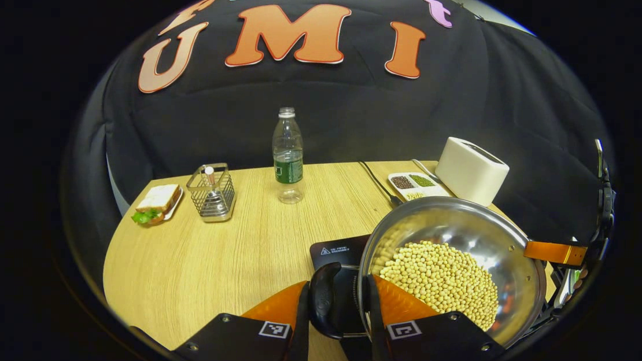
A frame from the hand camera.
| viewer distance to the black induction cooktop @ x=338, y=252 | 23.1 centimetres |
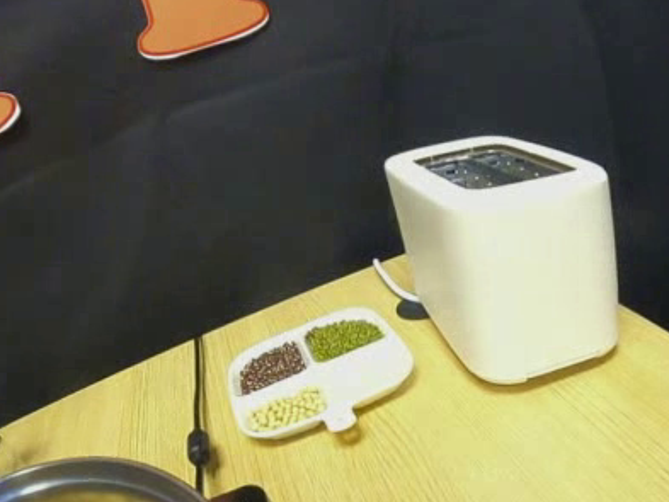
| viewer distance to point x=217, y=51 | 64.4 centimetres |
